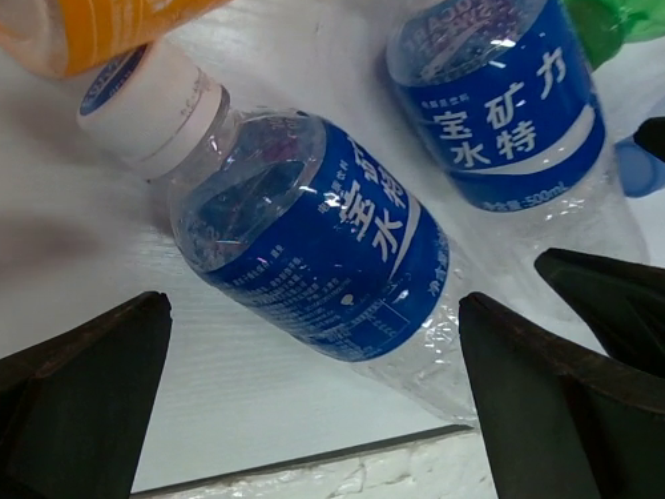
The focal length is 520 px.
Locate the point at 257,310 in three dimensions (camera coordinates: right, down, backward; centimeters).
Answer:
(-2.3, 1.8, -15.7)

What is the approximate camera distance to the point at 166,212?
0.175 m

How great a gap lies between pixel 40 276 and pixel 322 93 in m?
0.113

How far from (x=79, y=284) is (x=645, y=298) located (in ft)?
0.599

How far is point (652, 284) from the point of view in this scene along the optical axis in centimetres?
16.4

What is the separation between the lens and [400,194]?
158mm

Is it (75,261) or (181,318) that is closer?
(75,261)

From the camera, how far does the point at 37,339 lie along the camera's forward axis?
0.544 ft

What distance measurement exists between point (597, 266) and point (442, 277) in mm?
57

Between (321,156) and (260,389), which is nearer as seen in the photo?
(321,156)

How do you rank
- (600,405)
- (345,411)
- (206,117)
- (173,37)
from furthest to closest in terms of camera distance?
(345,411) > (173,37) > (206,117) > (600,405)

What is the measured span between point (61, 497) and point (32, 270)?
86 millimetres

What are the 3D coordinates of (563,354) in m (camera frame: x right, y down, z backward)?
(0.042, 0.019, -0.095)

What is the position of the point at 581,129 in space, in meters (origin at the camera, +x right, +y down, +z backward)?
(0.087, -0.042, -0.180)

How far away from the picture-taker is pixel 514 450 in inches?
4.18

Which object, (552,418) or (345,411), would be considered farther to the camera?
(345,411)

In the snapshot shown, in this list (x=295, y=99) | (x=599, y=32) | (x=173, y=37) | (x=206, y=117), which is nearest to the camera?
(x=206, y=117)

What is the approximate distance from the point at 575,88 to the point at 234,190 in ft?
0.389

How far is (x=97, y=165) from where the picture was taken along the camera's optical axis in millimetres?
158

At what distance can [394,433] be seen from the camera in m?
0.289

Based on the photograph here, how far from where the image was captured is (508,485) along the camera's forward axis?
11.0 centimetres

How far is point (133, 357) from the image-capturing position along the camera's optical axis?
4.96 inches

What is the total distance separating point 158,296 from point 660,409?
0.122 meters
